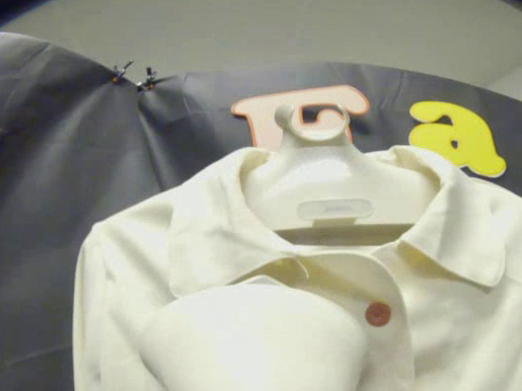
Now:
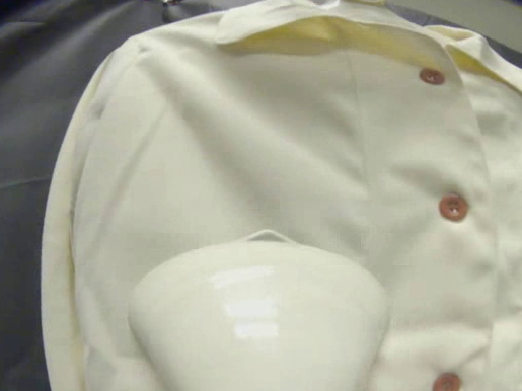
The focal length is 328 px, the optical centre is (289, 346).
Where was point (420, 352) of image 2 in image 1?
out of view
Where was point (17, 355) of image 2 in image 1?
out of view
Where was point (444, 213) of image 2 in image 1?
out of view
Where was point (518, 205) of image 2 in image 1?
out of view
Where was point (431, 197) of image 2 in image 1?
out of view
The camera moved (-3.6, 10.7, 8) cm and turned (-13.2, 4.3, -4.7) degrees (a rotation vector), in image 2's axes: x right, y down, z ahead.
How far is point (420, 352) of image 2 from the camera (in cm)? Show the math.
Same point in image 1: out of view, so can't triangulate
Estimated depth ≈ 14.1 cm
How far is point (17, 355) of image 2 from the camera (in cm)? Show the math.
Same point in image 1: out of view, so can't triangulate
Estimated depth ≈ 24.7 cm
